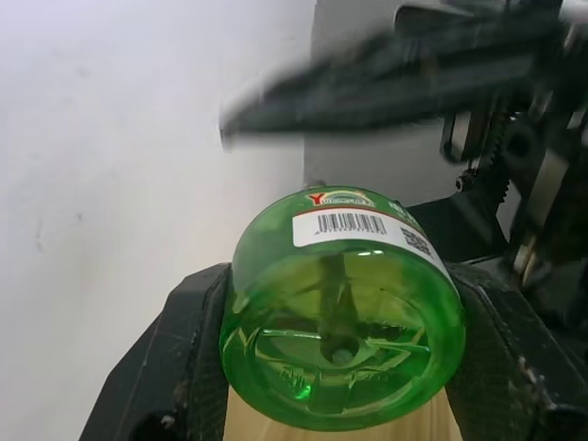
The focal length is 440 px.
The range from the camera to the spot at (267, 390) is 81 millimetres.
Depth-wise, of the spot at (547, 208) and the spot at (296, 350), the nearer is the spot at (296, 350).
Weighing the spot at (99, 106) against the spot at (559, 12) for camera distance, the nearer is the spot at (559, 12).
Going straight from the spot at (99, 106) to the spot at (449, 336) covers 277 millimetres.
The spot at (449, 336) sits 76 millimetres from the camera.
